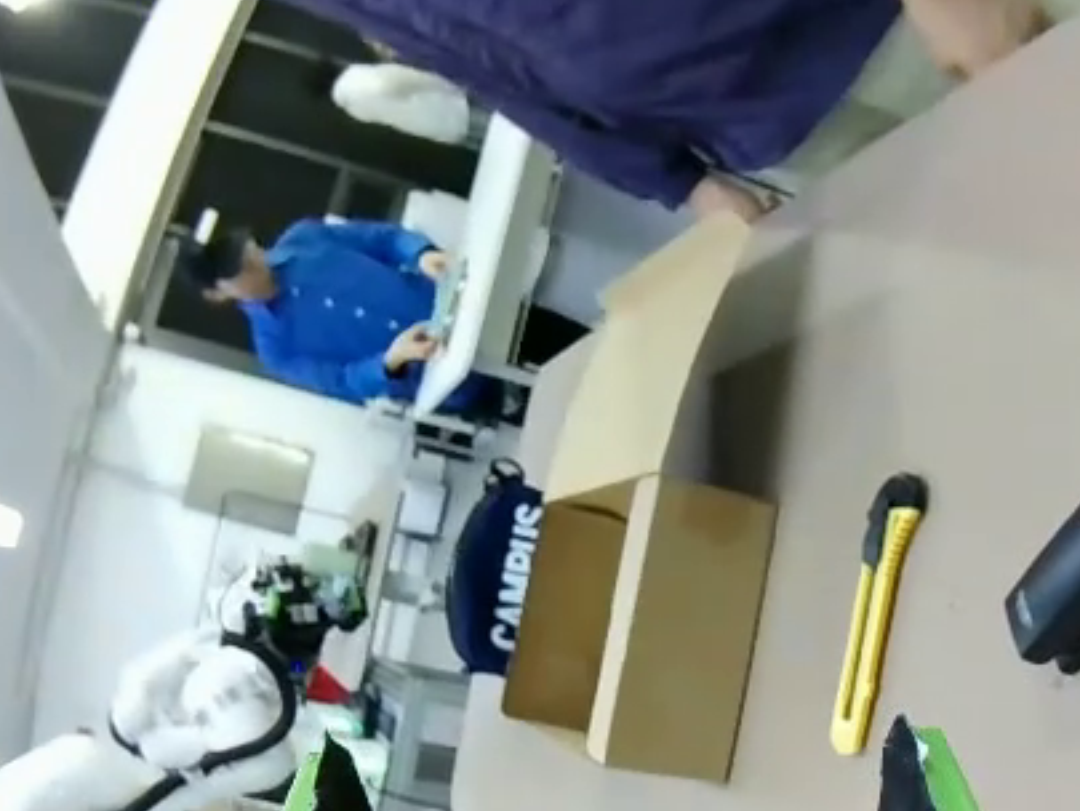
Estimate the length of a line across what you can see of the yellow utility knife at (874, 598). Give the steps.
Physical size ≈ 14.6 cm
Opposite edges: (836, 750), (906, 476)
Apparent size = √((906 − 836)² + (750 − 476)²) = 283 px
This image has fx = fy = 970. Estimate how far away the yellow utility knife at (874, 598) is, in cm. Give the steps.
Distance from the camera = focal length × physical size / apparent size = 970 × 14.6 / 283 = 50.0 cm
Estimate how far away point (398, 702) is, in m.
2.525
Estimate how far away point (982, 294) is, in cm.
46.7
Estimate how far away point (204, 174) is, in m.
6.020
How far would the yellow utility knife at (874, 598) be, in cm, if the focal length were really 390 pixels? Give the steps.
Distance from the camera = focal length × physical size / apparent size = 390 × 14.6 / 283 = 20.1 cm
